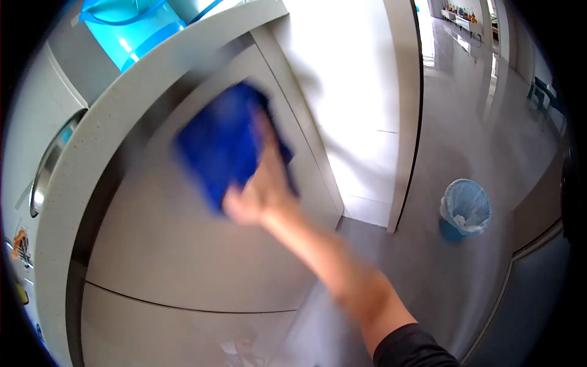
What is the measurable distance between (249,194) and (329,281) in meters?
0.182

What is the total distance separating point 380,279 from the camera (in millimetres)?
250

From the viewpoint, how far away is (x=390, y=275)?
2.089 feet

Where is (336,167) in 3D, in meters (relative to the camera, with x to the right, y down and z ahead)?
(0.131, -0.073, 0.504)

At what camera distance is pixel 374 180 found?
0.468 meters

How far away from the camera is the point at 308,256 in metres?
0.265

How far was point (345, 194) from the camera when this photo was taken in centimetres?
61.0

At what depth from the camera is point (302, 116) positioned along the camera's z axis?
0.350 metres

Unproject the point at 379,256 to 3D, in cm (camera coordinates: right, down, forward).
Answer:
(37.5, 25.8, 68.7)

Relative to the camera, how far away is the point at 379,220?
0.675 meters

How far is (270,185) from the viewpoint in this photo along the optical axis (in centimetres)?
25.4

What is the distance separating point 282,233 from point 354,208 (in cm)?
48.0

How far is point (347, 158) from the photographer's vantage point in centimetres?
45.9

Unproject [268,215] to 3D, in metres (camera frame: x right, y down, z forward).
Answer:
(-0.028, 0.030, 0.256)
